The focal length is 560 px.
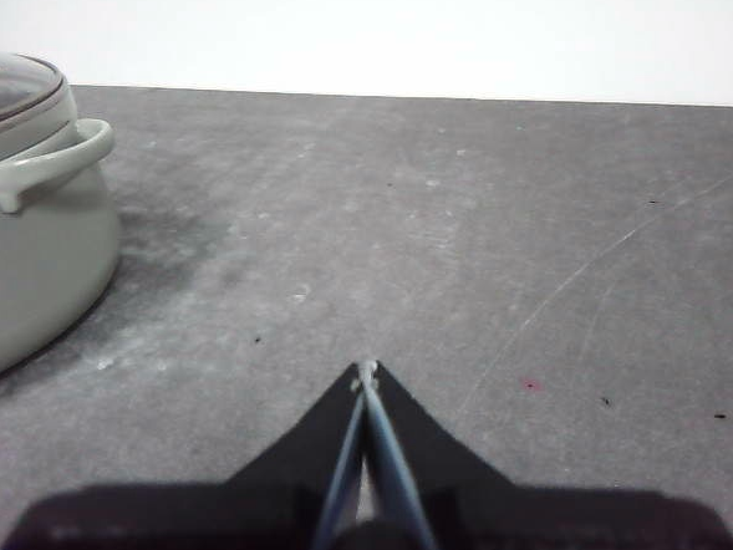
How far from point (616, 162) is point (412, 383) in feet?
1.188

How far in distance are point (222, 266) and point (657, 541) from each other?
1.259ft

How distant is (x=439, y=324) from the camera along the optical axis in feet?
1.131

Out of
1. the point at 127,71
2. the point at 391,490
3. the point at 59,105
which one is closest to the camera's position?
the point at 391,490

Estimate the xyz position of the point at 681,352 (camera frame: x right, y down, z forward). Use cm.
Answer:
(17.5, 4.3, 31.5)

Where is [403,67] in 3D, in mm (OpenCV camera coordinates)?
(50, -277, 748)

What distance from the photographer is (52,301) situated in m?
0.311

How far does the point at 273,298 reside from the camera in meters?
0.375

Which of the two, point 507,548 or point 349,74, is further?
point 349,74

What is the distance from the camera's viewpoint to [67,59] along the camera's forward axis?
0.869 metres

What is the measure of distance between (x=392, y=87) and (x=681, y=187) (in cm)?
40.7

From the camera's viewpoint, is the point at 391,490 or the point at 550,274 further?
the point at 550,274

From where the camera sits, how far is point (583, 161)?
0.548m

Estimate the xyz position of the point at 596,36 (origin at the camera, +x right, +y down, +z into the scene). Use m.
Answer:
(0.275, -0.285, 0.671)

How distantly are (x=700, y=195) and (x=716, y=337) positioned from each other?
0.654 feet

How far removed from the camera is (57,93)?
1.028 ft

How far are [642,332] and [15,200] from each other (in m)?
0.344

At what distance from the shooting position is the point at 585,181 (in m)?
0.511

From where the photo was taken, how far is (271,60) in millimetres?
788

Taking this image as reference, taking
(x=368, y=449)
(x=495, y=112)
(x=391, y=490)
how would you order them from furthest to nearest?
(x=495, y=112)
(x=368, y=449)
(x=391, y=490)

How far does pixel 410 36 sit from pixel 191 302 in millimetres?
510

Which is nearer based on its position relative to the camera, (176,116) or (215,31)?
(176,116)

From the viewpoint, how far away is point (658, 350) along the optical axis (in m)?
0.317
